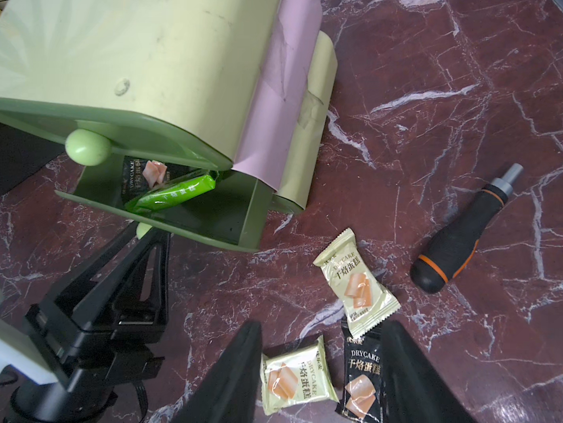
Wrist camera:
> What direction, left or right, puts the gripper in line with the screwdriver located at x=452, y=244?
Right
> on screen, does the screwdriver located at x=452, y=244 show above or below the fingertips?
Above
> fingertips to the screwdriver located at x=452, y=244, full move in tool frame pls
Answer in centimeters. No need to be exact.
Right 12 centimeters, down 7 centimeters, forward 14 centimeters
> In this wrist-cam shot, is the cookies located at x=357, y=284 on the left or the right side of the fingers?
Right
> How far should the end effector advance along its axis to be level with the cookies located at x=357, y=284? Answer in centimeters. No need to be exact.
14 centimeters
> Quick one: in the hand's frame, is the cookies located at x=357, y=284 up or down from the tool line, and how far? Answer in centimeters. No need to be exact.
Down 12 centimeters
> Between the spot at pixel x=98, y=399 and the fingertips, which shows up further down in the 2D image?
The spot at pixel x=98, y=399
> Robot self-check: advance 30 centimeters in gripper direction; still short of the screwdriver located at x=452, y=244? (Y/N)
N
